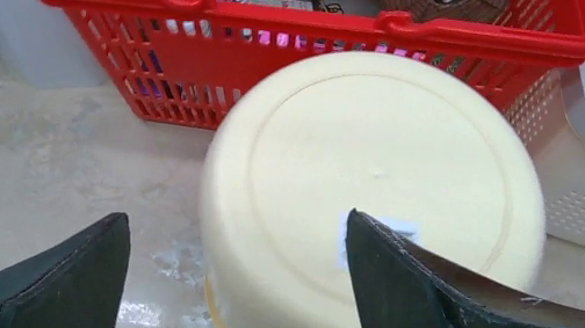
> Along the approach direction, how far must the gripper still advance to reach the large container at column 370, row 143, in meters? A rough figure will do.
About 0.10 m along the axis.
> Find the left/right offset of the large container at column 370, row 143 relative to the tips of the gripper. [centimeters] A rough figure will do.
Roughly 8 cm right for the large container at column 370, row 143.
